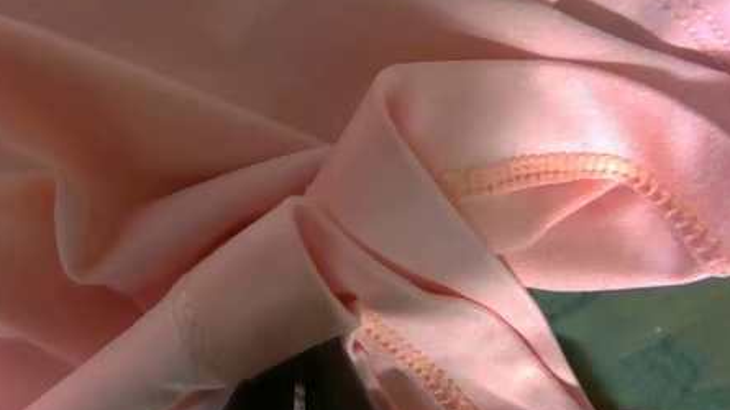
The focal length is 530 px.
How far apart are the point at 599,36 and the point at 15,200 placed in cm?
10.2

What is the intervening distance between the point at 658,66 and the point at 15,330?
122 millimetres

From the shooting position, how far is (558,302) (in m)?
0.105

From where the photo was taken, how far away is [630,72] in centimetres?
9.2

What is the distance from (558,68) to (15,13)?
0.293 ft

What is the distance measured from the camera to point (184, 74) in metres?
0.084

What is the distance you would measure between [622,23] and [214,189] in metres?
0.073

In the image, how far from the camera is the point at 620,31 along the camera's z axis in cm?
9.1

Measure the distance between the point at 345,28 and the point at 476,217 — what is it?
39 millimetres

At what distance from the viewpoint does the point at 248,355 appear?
89 mm

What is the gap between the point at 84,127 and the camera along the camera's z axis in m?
0.084

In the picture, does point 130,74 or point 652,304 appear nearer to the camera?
point 130,74

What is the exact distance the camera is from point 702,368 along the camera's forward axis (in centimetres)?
11.5

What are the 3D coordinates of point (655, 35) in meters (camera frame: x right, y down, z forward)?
(0.047, -0.028, 0.091)

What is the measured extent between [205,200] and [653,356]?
0.299ft

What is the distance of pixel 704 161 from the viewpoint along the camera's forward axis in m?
0.097

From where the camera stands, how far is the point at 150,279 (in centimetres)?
9.2

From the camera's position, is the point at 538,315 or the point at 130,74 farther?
the point at 538,315

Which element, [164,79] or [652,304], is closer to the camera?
[164,79]

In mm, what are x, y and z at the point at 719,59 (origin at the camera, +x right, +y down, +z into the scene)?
(58, -24, 93)

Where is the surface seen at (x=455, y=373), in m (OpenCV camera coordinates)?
(0.016, 0.031, 0.103)
